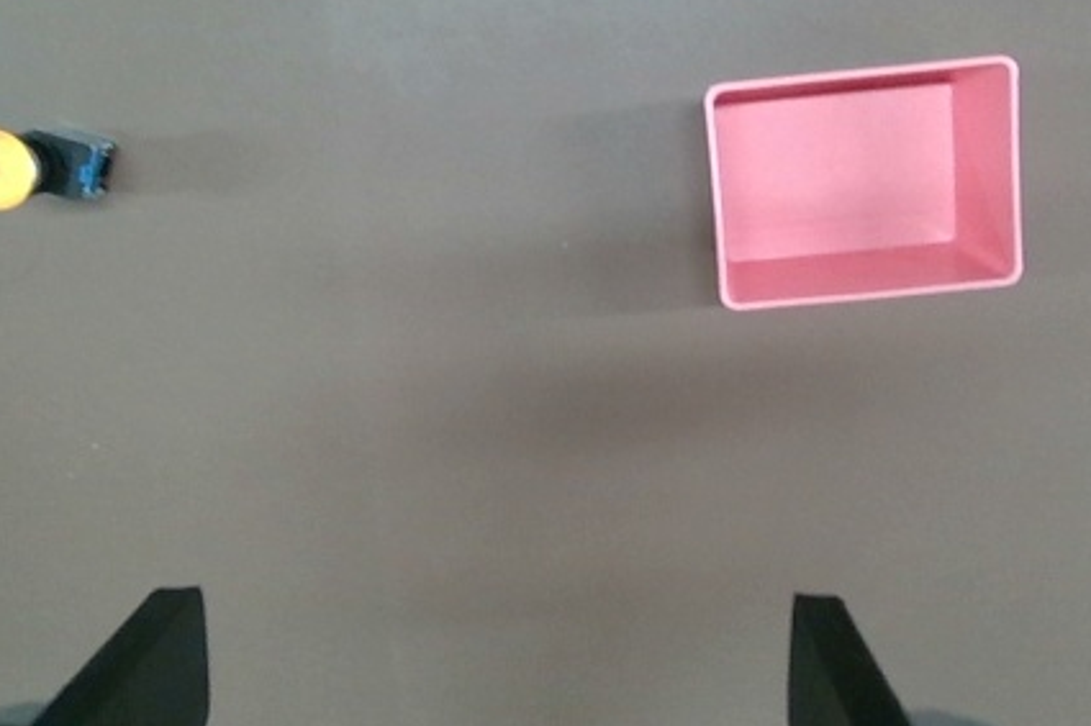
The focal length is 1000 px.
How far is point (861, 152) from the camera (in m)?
0.533
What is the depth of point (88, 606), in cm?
60.4
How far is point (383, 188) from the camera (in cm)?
54.8
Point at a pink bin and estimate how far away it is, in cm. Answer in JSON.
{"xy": [866, 183], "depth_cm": 53.6}
